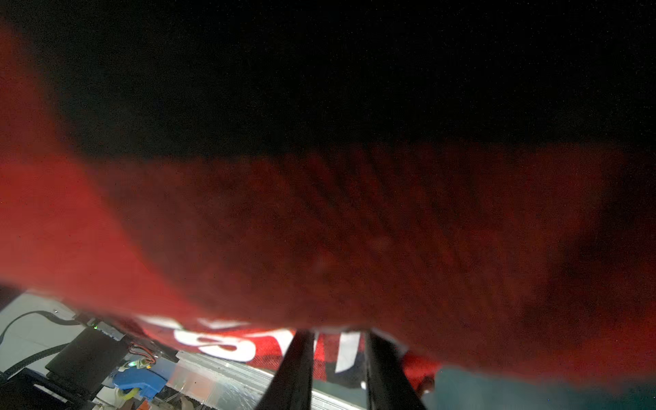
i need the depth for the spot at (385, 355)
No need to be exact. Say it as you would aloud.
eight centimetres
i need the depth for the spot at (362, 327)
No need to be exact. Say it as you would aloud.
eight centimetres
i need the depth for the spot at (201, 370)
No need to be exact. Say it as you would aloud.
thirty-three centimetres
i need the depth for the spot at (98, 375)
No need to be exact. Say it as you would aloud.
twenty-nine centimetres
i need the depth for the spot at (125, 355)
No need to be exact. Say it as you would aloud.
thirty-two centimetres
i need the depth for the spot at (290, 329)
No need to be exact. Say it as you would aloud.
nine centimetres
